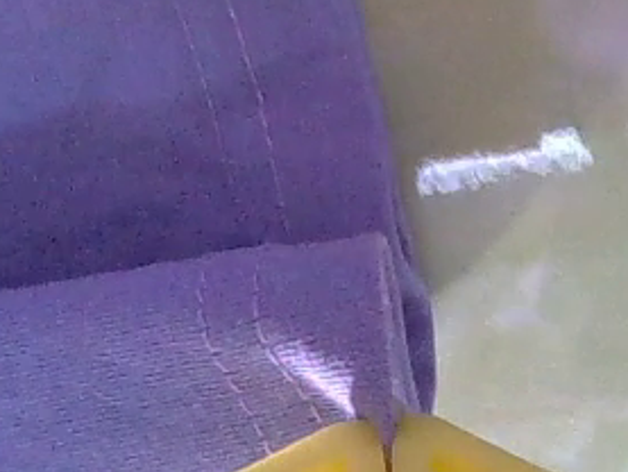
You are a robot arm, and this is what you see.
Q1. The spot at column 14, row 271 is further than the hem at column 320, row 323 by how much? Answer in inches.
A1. ~0.8 inches

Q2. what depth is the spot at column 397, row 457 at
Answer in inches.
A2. ~3.3 inches

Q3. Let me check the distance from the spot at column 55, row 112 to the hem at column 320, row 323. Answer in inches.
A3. ~1.8 inches

